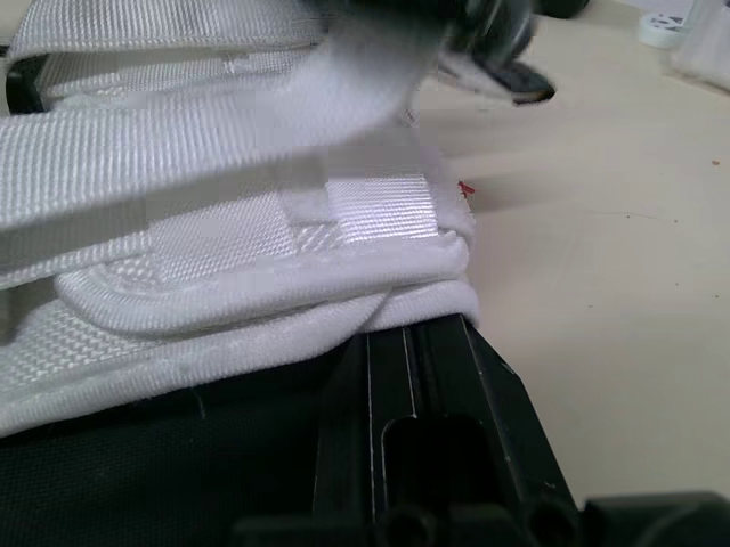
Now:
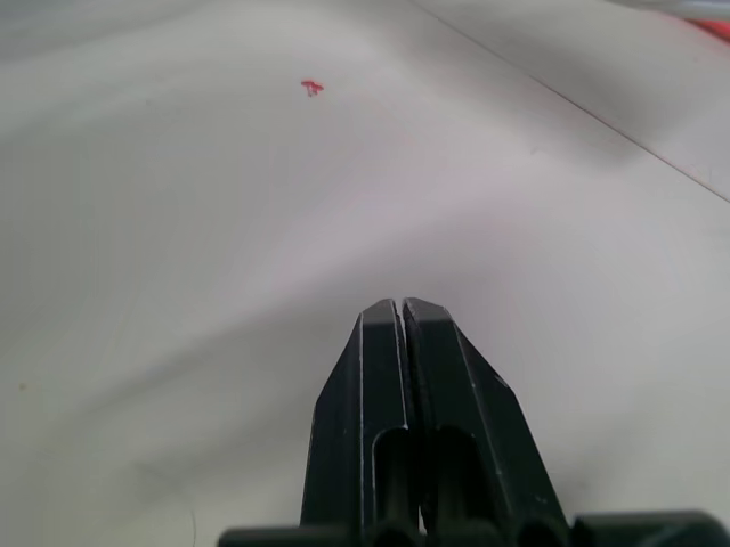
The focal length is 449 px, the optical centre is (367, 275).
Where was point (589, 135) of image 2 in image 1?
out of view
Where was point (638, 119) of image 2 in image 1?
out of view
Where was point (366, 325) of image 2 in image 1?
on the gripper
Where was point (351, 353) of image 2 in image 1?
on the gripper
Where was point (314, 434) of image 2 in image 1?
on the gripper
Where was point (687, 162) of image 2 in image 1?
out of view
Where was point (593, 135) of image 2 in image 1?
out of view
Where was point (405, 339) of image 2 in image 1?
on the gripper
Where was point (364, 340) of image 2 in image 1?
on the gripper
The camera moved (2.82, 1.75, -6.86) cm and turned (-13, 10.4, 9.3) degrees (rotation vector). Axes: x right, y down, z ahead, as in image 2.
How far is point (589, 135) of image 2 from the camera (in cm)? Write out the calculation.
Same point in image 1: out of view, so can't triangulate
Depth ≈ 24.0 cm
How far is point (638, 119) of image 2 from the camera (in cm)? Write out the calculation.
Same point in image 1: out of view, so can't triangulate
Depth ≈ 25.8 cm
